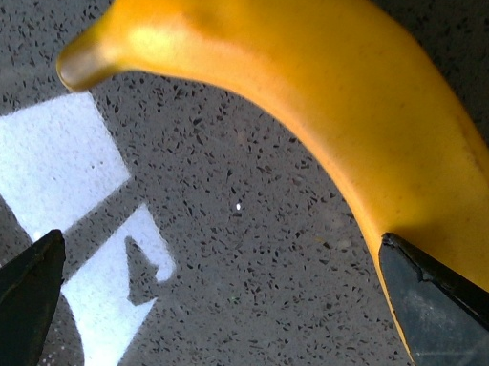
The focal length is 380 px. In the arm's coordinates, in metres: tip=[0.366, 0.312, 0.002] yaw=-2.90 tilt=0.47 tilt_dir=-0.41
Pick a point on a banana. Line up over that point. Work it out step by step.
Banana: at (258, 25)
Where the gripper would land: (261, 187)
Gap right in the picture ≈ 0.005 m
Gap up in the picture ≈ 0.055 m
Picture right, in the arm's axes = (cos(yaw), sin(yaw)) = (cos(-2.90), sin(-2.90)) = (-0.971, -0.239)
Picture up, in the arm's axes = (-sin(yaw), cos(yaw)) = (0.239, -0.971)
Move = gap right * picture right + gap up * picture up = 0.005 * (-0.971, -0.239) + 0.055 * (0.239, -0.971) = (0.008, -0.055) m
Target = tip + move = (0.366, 0.312) + (0.008, -0.055) = (0.374, 0.257) m
Distance to move = sqrt(0.008^2 + (-0.055)^2) = 0.056 m
Already lined up (within 0.02 m)? 0.056 >= 0.02, so no
